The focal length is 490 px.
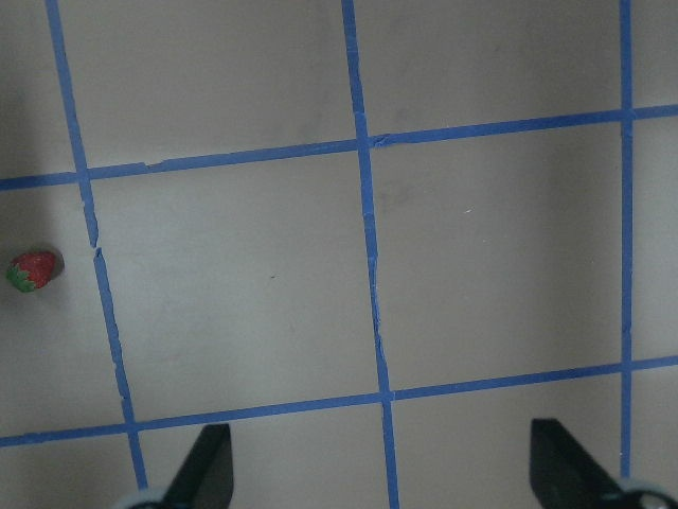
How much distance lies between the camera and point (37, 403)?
0.459 metres

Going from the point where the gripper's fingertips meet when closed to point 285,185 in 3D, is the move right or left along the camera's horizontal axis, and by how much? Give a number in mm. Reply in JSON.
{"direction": "left", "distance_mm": 61}

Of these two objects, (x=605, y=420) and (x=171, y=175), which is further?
(x=605, y=420)

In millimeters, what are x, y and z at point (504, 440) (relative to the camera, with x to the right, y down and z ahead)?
(164, 184, 490)

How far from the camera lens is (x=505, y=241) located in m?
0.453

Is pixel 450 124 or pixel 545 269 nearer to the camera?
pixel 450 124

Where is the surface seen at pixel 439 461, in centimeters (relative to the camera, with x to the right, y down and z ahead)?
(9.8, 20.5, 49.0)

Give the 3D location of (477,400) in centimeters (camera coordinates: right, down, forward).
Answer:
(13.4, 14.1, 48.0)

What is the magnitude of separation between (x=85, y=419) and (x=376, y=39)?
0.436 m

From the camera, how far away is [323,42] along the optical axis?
414mm

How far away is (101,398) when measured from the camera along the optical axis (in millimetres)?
461

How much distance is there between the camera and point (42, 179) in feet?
1.388

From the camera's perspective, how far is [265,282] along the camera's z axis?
449 millimetres

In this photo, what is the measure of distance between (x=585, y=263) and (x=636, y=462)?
221 millimetres

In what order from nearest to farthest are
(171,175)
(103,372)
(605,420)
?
(171,175) < (103,372) < (605,420)

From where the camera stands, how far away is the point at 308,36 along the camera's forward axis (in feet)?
1.354

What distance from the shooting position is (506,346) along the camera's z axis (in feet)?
1.547

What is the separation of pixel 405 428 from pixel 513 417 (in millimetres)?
108

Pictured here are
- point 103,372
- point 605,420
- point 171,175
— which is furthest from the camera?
point 605,420

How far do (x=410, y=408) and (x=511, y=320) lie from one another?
12.9 centimetres

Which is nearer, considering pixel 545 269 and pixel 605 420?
pixel 545 269

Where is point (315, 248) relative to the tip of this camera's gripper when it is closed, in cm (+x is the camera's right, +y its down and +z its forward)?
(-3.5, -6.5, 28.5)

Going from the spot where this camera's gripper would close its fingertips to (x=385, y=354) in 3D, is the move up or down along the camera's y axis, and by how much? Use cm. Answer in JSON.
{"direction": "down", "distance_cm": 3.6}

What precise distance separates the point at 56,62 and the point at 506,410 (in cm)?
51.4

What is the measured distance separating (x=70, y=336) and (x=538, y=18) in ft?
1.641

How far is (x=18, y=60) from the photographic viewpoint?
40.5 centimetres

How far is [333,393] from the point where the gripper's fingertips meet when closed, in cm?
32.1
